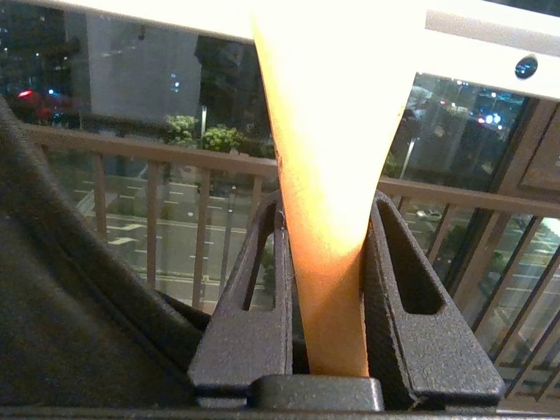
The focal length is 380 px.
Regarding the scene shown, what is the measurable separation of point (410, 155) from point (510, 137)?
277 millimetres

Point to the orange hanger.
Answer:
[333, 175]

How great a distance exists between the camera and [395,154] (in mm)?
1012

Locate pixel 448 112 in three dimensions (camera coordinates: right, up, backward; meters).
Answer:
(0.441, 0.255, -0.968)

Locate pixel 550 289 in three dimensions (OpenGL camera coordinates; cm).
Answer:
(87.3, -25.5, -117.2)

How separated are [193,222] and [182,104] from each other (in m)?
0.313

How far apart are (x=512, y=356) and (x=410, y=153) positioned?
2.929 ft

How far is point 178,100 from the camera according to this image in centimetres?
92.9

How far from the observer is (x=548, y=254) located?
110.7cm

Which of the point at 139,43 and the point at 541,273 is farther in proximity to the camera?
the point at 541,273

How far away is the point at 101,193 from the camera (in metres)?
0.989

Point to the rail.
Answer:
[499,49]

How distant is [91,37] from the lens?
2.826ft

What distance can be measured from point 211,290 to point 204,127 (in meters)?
0.493

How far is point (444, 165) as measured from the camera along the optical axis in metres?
1.036

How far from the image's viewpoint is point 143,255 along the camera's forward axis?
3.577 feet

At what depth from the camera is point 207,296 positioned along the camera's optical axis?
3.802 feet
